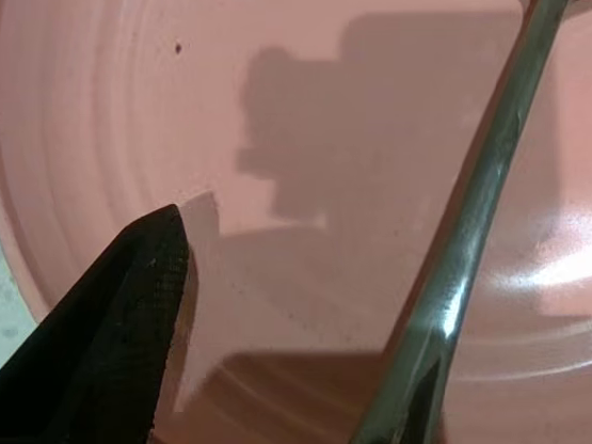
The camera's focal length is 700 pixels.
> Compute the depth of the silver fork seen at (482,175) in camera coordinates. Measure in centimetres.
About 12.7 centimetres
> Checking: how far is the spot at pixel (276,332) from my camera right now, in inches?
About 5.4 inches
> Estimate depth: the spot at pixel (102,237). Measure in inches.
About 5.6 inches
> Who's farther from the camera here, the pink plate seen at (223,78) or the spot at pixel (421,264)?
The pink plate seen at (223,78)
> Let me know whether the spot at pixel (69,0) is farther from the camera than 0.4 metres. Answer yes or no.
No
